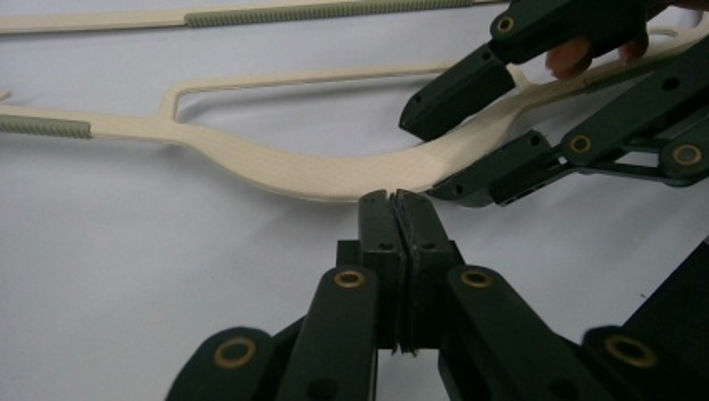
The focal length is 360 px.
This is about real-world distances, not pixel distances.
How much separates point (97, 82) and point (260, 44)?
0.247 feet

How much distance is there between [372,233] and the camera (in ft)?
0.268

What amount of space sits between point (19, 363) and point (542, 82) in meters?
0.231

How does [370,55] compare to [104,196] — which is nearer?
[104,196]

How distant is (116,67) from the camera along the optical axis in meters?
0.167

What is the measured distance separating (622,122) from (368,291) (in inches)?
3.32

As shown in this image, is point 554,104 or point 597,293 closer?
point 597,293

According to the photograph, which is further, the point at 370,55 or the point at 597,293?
the point at 370,55

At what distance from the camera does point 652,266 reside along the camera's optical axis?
0.135 metres

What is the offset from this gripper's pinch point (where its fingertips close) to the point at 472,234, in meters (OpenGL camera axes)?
(0.035, -0.007, -0.026)

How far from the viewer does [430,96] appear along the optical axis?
0.438 ft

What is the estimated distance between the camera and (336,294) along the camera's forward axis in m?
0.065

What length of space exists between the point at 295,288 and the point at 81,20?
172 mm

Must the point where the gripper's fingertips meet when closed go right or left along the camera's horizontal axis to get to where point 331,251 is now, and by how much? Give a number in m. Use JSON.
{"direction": "left", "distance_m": 0.018}

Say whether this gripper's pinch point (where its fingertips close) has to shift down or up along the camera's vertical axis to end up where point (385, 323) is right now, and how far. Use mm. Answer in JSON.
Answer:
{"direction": "down", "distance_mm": 19}

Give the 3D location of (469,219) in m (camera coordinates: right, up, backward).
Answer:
(0.045, -0.008, -0.141)

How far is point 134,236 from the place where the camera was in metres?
0.133

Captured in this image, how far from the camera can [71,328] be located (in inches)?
4.69

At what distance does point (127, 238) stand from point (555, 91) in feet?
0.589

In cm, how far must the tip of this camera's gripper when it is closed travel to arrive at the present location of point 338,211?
3.0

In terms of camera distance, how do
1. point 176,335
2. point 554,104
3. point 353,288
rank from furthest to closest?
point 554,104 → point 176,335 → point 353,288

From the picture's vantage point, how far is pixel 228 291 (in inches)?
4.97

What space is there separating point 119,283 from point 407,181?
0.106 m

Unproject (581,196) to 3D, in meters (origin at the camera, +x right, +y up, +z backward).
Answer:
(0.093, 0.001, -0.146)

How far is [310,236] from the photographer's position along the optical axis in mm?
136

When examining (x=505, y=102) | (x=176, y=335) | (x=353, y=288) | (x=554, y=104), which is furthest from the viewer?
(x=554, y=104)

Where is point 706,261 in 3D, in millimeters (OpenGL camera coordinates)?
(133, -23, -136)
